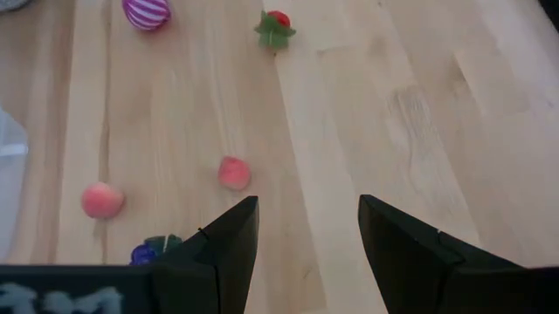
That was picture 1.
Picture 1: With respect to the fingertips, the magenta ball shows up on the left side of the frame.
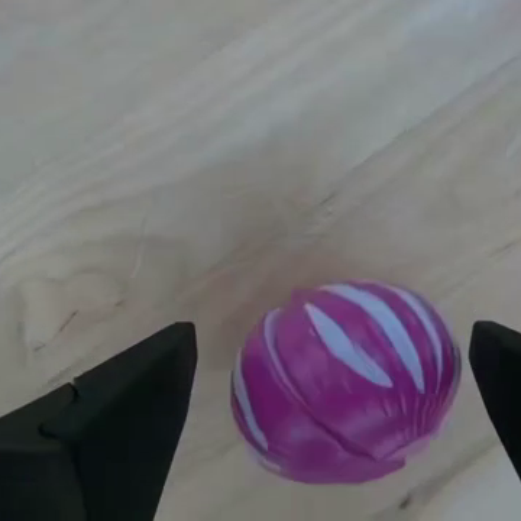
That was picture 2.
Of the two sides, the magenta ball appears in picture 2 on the right.
